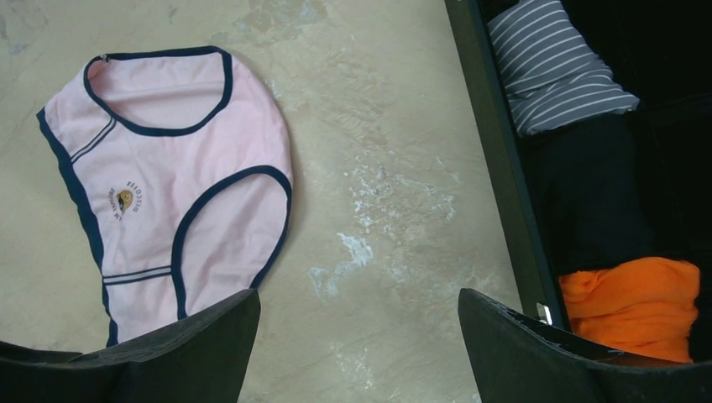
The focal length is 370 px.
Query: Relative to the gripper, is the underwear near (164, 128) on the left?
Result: Yes.
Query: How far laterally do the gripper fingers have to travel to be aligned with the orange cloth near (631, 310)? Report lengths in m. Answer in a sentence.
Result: The lateral shift required before the jaws line up with the orange cloth near (631, 310) is 0.152 meters to the right.
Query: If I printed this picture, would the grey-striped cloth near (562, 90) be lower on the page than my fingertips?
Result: No.
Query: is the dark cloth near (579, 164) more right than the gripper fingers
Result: Yes.
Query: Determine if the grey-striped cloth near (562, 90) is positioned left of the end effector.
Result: No.
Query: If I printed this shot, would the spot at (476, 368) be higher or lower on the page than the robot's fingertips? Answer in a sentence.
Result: The spot at (476, 368) is lower in the shot.
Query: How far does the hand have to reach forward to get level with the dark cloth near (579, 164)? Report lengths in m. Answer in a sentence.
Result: For the fingertips to be even with the dark cloth near (579, 164), the arm must advance 0.090 meters.
